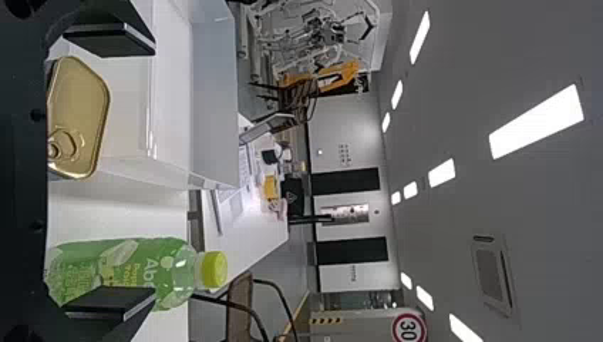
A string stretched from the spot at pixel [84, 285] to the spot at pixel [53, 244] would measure 0.068m.
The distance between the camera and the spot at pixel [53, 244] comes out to 0.277m.
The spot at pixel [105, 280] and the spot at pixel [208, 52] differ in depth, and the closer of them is the spot at pixel [105, 280].
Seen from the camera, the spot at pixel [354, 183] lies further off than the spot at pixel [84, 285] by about 6.678m.
